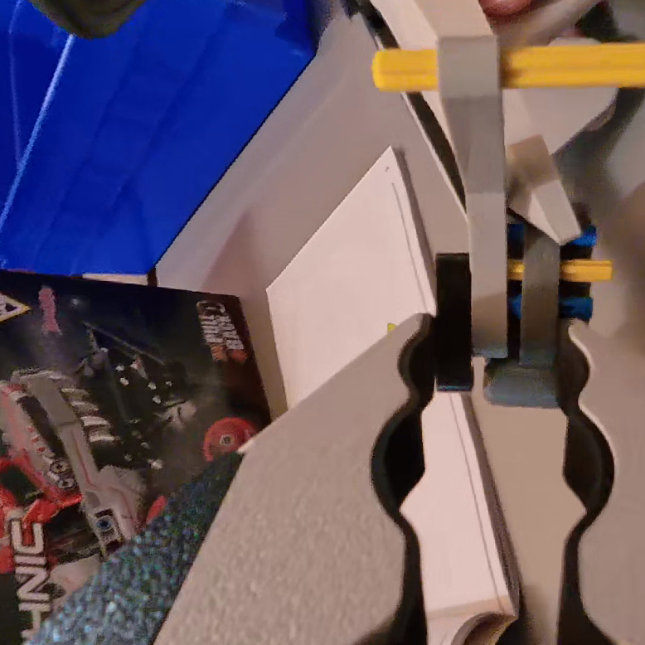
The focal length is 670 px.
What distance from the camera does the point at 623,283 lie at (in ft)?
0.635

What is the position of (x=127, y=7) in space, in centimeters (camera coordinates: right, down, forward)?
(-5.3, -9.2, 23.3)

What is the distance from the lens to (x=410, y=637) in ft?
0.228

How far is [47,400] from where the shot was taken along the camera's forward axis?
0.337 m

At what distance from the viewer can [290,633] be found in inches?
2.77

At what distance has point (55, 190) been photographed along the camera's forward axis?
443 millimetres

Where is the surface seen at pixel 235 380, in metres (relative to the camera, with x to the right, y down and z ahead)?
(-0.043, 0.035, 0.389)

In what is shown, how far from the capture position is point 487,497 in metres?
0.231

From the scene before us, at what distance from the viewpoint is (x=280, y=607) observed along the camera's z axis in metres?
0.074

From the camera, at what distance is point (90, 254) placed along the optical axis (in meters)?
0.523

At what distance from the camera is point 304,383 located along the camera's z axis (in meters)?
0.352
